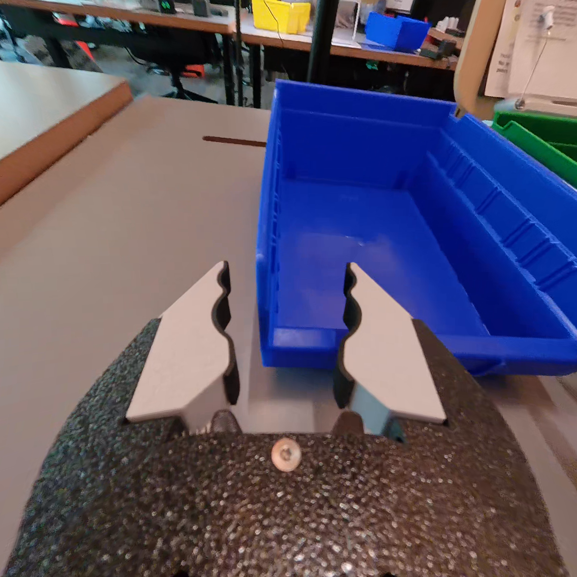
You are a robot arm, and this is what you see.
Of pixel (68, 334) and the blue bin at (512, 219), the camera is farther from the blue bin at (512, 219).
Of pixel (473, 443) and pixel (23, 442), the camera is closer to pixel (473, 443).
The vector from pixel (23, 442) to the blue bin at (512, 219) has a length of 36.7 cm.
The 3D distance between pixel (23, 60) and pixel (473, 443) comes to 464.8 cm.
